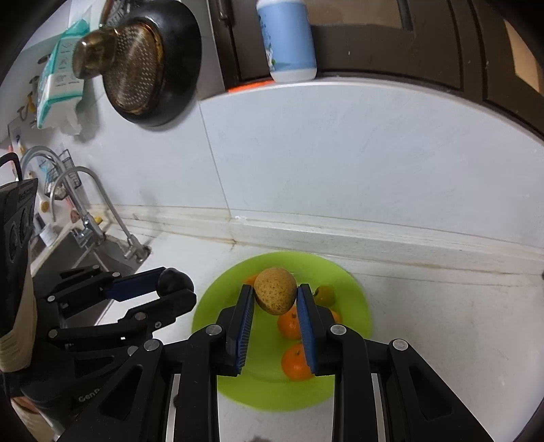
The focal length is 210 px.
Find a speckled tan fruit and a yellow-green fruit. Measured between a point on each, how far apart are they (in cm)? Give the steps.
Speckled tan fruit: at (274, 286), depth ≈ 11.3 cm
Yellow-green fruit: at (323, 296), depth ≈ 23.5 cm
Offset across the image ≈ 7.4 cm
Depth offset = 23.5 - 11.3 = 12.2 cm
Distance = √(offset across the image² + depth offset²) = √(7.4² + 12.2²) = 14.3 cm
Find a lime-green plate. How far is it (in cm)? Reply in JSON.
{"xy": [263, 387], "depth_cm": 17.5}
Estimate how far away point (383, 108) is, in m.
0.17
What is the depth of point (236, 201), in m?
0.33
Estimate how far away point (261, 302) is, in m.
0.11
